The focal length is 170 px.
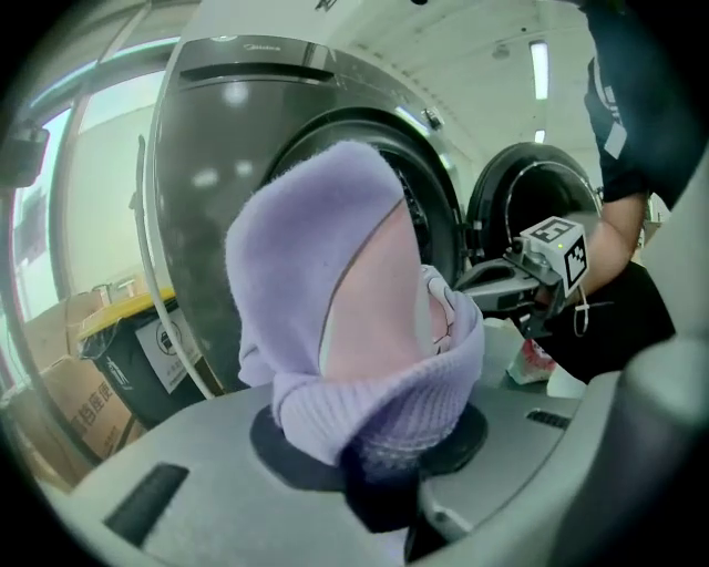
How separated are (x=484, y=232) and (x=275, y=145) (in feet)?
1.455

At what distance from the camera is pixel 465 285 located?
196mm

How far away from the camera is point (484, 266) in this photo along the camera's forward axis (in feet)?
0.715

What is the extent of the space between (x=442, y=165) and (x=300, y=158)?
0.317 metres

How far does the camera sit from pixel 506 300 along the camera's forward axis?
0.517 feet

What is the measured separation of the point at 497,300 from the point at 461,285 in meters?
0.051

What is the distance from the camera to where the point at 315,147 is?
14.7cm

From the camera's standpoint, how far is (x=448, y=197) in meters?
0.342

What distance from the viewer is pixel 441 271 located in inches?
16.61

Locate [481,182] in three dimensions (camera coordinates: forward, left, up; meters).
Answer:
(0.311, -0.295, 0.245)

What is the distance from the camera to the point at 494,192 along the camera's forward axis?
0.299 meters

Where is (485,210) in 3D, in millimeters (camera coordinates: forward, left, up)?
(322, -303, 174)

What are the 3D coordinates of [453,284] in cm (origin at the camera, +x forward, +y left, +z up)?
(39.3, -24.3, 0.0)

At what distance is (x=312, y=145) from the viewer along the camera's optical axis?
144 millimetres

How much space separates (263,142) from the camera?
0.105 m
